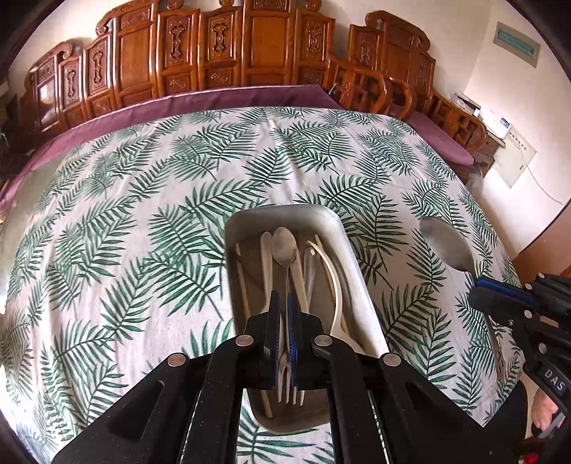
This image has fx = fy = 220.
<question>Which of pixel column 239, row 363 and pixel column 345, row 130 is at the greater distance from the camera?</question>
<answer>pixel column 345, row 130</answer>
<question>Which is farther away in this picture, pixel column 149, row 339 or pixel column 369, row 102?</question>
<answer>pixel column 369, row 102</answer>
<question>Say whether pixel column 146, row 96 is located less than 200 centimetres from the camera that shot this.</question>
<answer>Yes.</answer>
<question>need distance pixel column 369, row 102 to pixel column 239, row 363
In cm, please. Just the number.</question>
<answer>92</answer>
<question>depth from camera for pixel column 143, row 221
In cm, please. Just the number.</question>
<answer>26</answer>
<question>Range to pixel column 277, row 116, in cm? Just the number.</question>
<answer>47</answer>
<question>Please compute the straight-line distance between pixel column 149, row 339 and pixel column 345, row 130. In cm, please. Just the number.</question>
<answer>56</answer>
